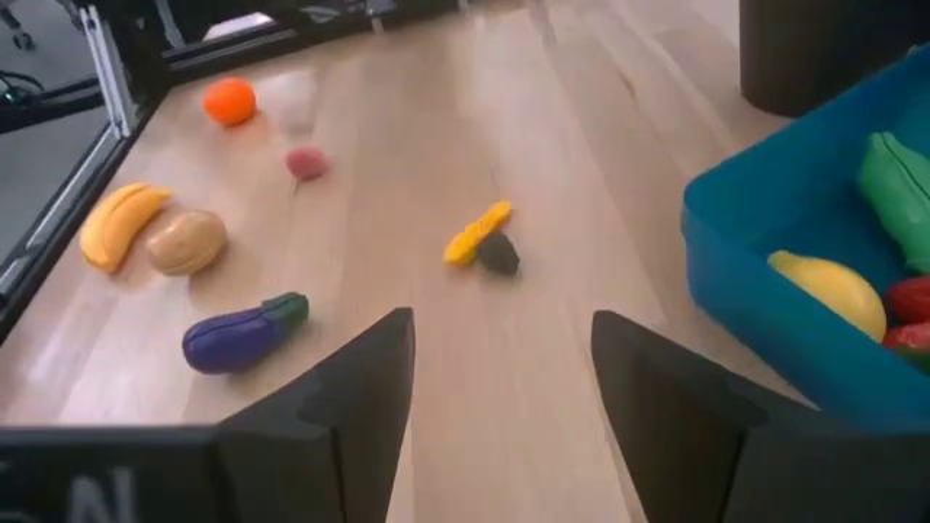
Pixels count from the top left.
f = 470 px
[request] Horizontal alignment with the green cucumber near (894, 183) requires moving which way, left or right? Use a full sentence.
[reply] Relative to the end effector, the green cucumber near (894, 183) falls on the right.
